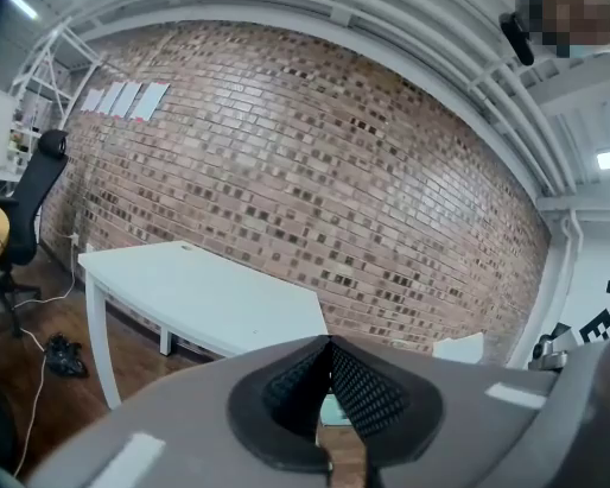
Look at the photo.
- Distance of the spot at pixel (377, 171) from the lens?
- 946 millimetres
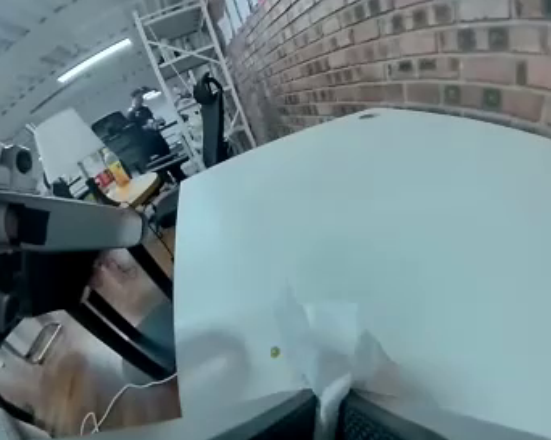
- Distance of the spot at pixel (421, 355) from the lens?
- 103 millimetres
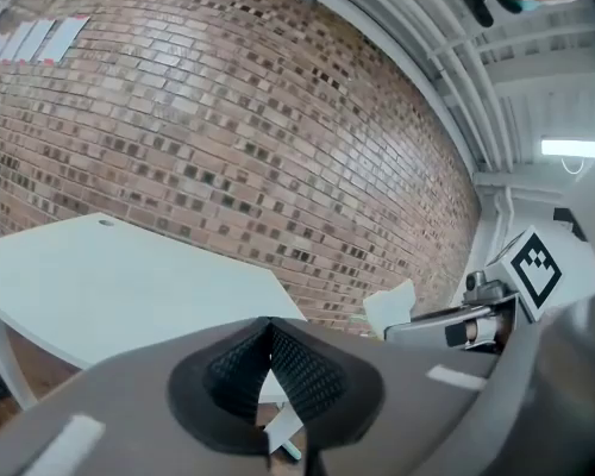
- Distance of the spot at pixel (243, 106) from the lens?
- 615 millimetres
